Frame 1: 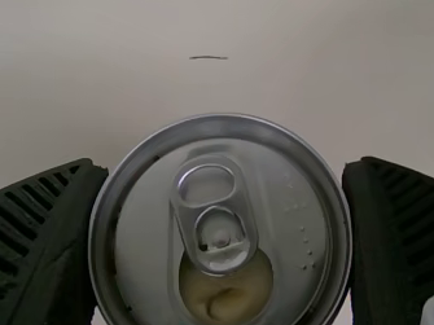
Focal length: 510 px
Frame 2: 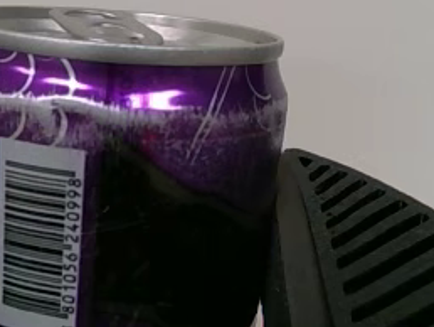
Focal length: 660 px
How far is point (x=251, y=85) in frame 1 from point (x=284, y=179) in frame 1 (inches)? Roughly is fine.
8 inches

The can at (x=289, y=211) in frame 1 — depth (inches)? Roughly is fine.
4 inches

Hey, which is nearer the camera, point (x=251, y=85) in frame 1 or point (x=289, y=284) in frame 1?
Point (x=289, y=284) in frame 1

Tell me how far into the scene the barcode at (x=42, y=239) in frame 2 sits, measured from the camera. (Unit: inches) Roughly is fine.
3 inches

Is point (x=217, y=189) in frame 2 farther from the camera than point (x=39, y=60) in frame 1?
No

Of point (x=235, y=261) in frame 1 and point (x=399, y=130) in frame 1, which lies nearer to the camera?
Point (x=235, y=261) in frame 1

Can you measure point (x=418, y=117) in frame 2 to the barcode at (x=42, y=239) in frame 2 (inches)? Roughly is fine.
8 inches

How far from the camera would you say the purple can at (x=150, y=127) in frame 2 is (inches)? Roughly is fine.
3 inches

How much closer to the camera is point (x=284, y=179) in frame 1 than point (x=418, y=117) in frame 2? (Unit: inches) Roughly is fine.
6 inches

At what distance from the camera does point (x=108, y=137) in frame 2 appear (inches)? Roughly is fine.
3 inches

